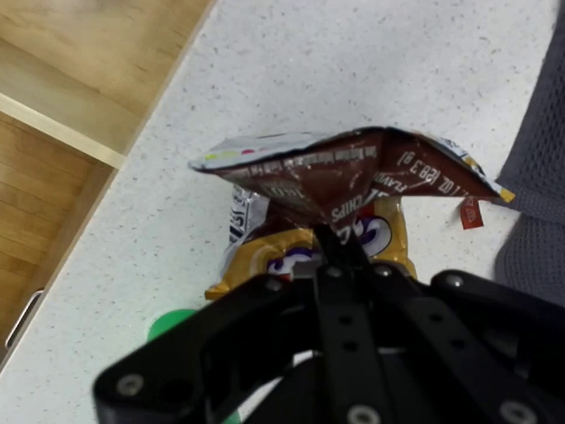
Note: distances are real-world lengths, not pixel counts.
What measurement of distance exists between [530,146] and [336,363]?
0.265 meters

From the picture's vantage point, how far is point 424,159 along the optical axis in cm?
14.7

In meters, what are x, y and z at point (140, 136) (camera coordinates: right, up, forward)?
(-0.084, 0.044, 0.251)

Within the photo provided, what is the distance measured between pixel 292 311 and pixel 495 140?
0.230m

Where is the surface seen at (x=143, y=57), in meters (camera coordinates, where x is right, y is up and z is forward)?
(-0.121, 0.135, 0.372)

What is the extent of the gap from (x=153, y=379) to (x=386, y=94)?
0.730 feet

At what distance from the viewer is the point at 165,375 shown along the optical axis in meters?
0.088

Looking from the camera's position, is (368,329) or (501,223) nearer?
(368,329)

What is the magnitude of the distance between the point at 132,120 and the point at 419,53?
0.738 feet

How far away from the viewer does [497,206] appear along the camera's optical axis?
320 mm

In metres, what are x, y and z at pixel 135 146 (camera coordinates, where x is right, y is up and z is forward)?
(-0.088, 0.039, 0.253)

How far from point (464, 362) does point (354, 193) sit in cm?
6.8

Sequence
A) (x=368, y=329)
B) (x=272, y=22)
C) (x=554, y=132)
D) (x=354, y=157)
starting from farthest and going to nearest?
1. (x=554, y=132)
2. (x=272, y=22)
3. (x=354, y=157)
4. (x=368, y=329)

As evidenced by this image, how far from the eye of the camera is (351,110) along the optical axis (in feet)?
0.868

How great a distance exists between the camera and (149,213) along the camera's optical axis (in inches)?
10.91

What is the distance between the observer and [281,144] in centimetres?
14.2

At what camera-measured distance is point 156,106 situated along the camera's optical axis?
24.4 centimetres

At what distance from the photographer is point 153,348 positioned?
9.6cm

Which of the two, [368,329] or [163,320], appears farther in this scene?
[163,320]

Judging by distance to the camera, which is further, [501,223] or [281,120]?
[501,223]

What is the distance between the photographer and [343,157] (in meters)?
0.138

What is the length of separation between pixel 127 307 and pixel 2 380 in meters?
0.131

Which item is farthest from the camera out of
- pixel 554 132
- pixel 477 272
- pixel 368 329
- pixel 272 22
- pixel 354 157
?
pixel 477 272
